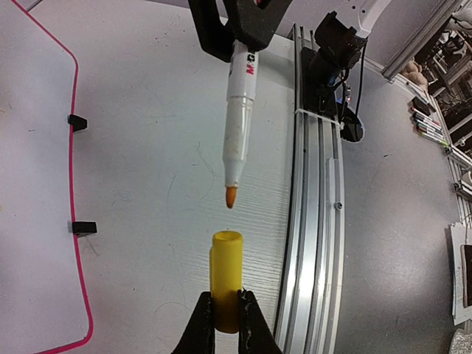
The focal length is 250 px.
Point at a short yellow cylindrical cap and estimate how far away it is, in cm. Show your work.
Position in the image: (226, 273)
Edges: (209, 281), (241, 282)
Size in the image = sqrt((241 - 209)^2 + (282 - 281)^2) = 32 px
Physical size: about 1.1 cm
Distance = focal length * physical size / size in the image = 250 * 1.1 / 32 = 8.6 cm
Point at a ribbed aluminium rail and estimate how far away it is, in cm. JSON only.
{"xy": [317, 184], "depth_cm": 37.3}
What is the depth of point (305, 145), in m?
0.407
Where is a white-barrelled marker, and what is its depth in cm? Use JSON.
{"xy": [237, 125], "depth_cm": 7.9}
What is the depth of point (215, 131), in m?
0.383
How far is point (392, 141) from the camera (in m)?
0.480
